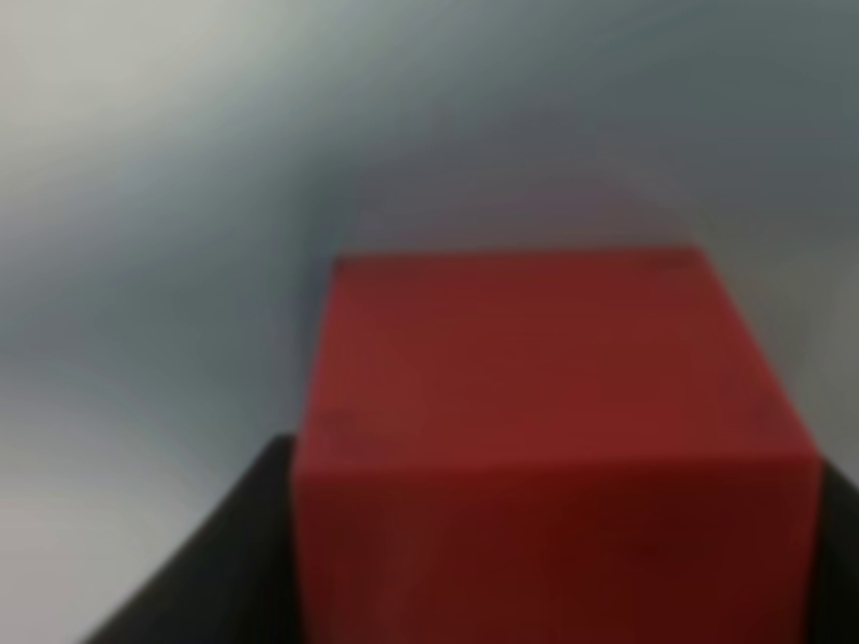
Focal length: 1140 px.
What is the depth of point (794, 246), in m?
0.139
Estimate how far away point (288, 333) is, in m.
0.141
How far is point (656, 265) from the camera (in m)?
0.138
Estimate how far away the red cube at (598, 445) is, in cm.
10.4
